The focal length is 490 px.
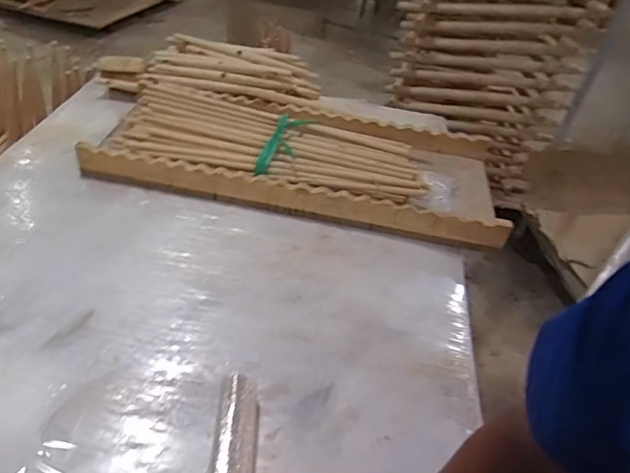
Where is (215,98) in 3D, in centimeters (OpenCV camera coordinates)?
(-24.2, -33.5, 117.8)

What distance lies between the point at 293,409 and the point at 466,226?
510 mm

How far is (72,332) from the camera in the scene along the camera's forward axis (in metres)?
0.720

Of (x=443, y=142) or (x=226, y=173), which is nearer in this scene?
(x=226, y=173)

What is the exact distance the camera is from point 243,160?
100.7 centimetres

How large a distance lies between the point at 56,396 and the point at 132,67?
35.69 inches

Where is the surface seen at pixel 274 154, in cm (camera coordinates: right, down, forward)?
(-8.6, -17.1, 102.3)

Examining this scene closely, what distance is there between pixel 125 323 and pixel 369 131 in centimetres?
70.9

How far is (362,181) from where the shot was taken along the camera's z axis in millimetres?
990

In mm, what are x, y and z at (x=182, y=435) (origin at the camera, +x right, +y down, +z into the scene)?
(-173, 261, 626)

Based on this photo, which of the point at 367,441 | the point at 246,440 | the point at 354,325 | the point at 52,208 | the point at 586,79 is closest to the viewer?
the point at 246,440

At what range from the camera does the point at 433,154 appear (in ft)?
3.984

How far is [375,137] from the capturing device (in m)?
1.137

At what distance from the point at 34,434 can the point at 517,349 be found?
1.646 m

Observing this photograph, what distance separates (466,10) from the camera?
6.677ft

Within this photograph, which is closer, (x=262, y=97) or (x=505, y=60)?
(x=262, y=97)

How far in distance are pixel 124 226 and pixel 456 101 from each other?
173.0cm

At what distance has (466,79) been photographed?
2190 millimetres

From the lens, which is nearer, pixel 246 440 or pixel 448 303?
pixel 246 440

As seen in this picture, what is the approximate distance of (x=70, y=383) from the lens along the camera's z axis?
2.132 ft

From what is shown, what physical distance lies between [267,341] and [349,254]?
0.269 metres

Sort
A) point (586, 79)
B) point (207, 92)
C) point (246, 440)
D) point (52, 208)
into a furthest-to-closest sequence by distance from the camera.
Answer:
1. point (586, 79)
2. point (207, 92)
3. point (52, 208)
4. point (246, 440)

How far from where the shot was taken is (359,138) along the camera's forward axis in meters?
1.114
